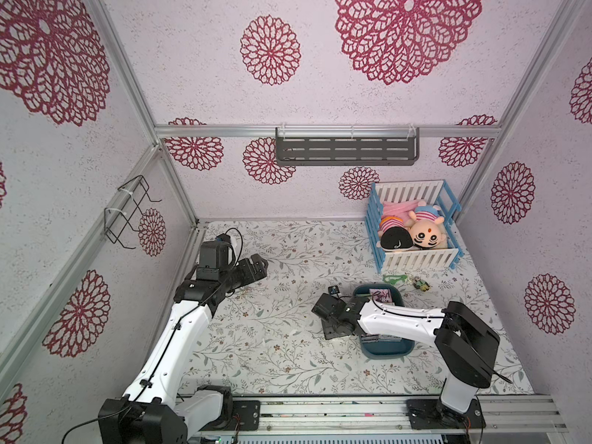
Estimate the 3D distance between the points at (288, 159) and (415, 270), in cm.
65.4
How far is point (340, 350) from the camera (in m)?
0.87
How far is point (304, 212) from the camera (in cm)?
126.4
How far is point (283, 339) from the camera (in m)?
0.90
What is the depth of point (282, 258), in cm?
111.0
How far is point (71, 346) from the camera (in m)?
0.65
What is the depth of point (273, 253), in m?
1.12
